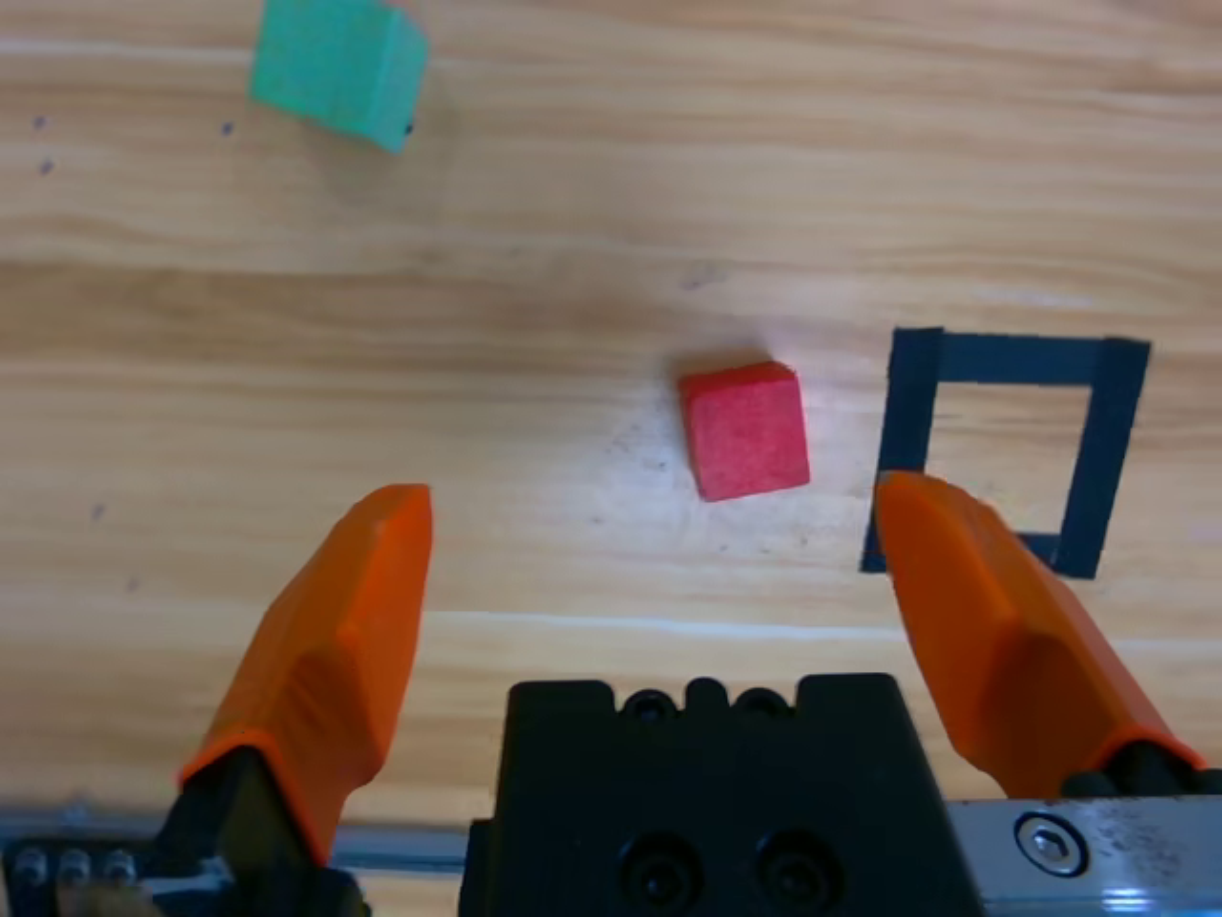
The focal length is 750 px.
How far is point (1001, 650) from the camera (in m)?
0.099
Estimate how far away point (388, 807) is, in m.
0.356
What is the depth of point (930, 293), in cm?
28.9
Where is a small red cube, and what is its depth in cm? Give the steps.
Position in the image: (743, 432)
Edge pixels: (686, 440), (805, 418)
Apparent span = sqrt((805 - 686)**2 + (440 - 418)**2) = 121 px
Physical span ~ 4.2 cm
Distance = focal length * physical span / apparent span = 750 * 4.2 / 121 = 26.0 cm
